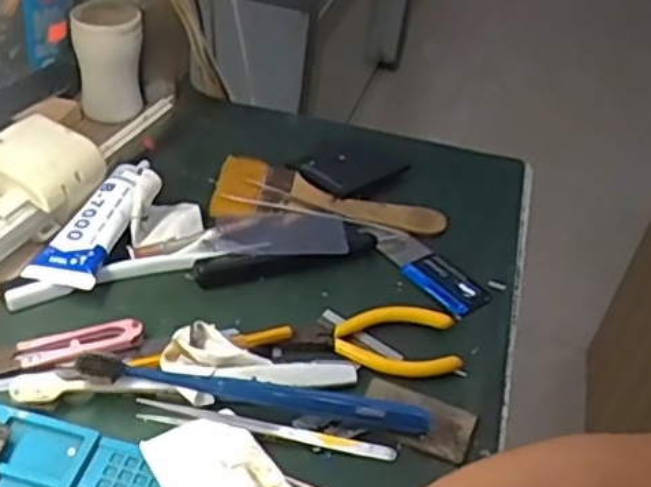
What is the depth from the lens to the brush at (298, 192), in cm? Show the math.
Edge pixels: (211, 198), (446, 217)
Physical size across the view ≈ 17.2 cm
Size in pixels = √((446 - 211)² + (217 - 198)²) = 236 px
Focal length ≈ 770 px
Distance from the camera = focal length · physical size / size in pixels = 770 · 17.2 / 236 = 56.1 cm
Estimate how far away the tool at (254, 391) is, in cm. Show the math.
Edge pixels: (76, 362), (432, 422)
Physical size across the view ≈ 19.0 cm
Size in pixels = √((432 - 76)² + (422 - 362)²) = 361 px
Distance from the camera = focal length · physical size / size in pixels = 770 · 19.0 / 361 = 40.5 cm
